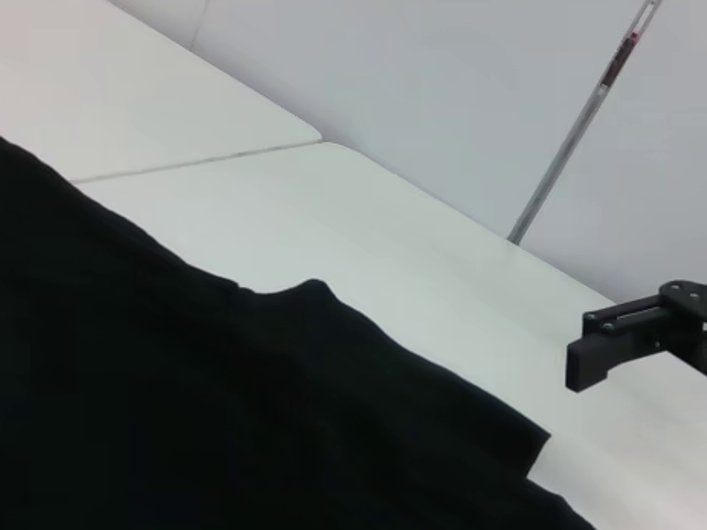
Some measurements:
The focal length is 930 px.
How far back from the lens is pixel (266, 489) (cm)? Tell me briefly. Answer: Around 37.7 centimeters.
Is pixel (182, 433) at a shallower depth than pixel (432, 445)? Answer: yes
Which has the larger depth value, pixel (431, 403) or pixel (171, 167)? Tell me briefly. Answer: Looks like pixel (171, 167).
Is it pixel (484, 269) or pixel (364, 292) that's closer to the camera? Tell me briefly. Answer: Pixel (364, 292) is the nearer one.
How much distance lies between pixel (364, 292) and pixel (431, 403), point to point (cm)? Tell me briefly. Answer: roughly 14.1 centimeters
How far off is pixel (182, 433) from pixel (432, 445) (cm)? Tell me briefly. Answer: Roughly 13.0 centimeters.
